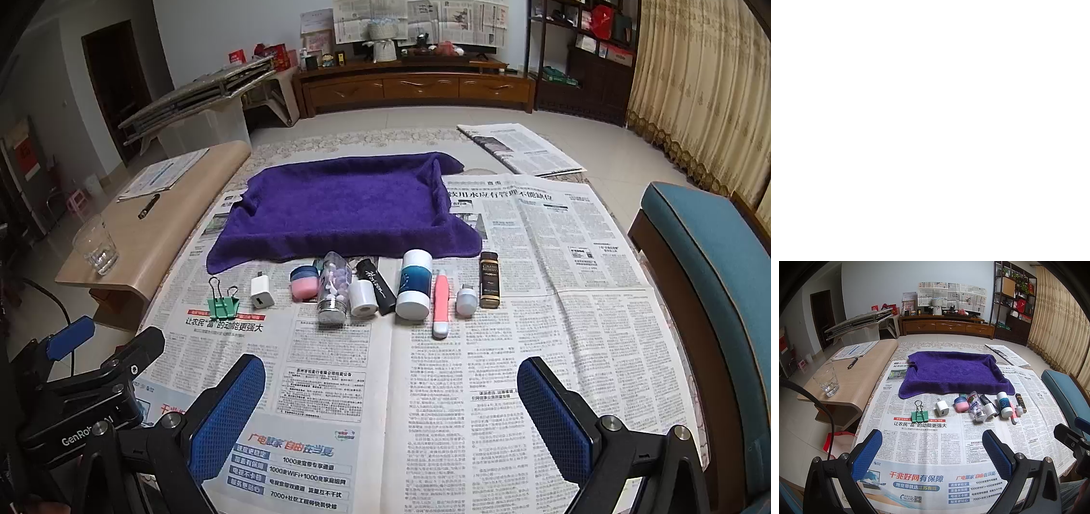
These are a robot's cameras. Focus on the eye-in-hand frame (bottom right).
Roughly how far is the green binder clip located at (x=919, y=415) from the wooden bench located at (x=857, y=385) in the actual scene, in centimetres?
23.1
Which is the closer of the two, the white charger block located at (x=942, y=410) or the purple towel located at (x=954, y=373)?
white charger block
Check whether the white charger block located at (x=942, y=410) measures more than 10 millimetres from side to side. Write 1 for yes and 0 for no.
1
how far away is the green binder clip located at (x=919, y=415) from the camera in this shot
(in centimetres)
29.2
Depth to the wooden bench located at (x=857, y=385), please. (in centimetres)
33.2
